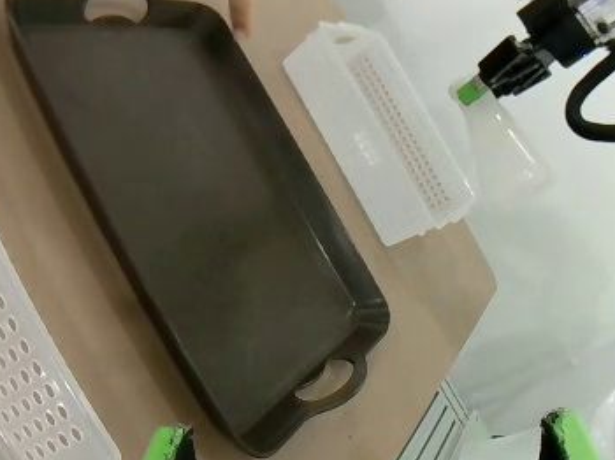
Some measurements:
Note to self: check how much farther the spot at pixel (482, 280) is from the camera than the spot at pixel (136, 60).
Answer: ~45.2 cm
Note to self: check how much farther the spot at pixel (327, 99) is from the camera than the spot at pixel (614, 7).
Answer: ~12.0 cm
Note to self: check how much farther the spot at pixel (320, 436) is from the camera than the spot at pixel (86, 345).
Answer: ~13.4 cm
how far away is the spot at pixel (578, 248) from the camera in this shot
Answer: ~162.2 cm
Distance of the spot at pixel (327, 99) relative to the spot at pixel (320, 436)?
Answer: ~40.6 cm
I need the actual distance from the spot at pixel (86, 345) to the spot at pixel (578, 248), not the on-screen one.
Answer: ~152.0 cm
